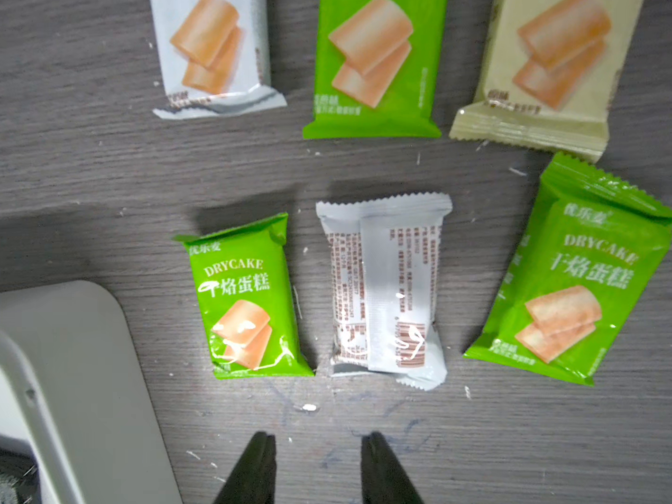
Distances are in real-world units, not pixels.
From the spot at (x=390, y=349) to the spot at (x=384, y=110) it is 0.092 meters.
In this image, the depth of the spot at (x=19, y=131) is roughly 0.158 meters.
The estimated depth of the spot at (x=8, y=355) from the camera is 0.118 meters.
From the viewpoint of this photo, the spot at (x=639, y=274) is 0.124 meters away.
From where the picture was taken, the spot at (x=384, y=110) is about 0.122 meters away.
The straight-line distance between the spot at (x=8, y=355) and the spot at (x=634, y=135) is 0.253 meters.
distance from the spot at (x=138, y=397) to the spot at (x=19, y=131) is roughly 0.141 meters
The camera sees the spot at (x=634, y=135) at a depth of 0.127 meters.
